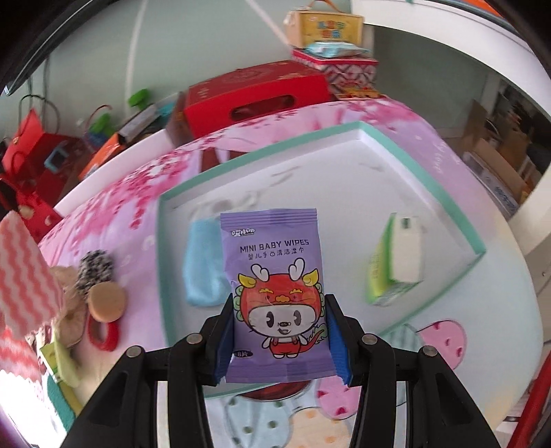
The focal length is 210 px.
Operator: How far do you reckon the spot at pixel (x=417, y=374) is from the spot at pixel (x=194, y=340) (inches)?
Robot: Estimated: 3.6 inches.
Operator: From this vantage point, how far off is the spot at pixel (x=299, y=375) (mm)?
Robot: Depth: 95 millimeters.
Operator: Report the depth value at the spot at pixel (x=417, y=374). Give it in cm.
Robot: It's about 5.8 centimeters away.
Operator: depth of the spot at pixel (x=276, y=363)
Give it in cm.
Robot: Approximately 9.6 centimeters.
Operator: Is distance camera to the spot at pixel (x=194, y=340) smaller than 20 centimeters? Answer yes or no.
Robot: Yes
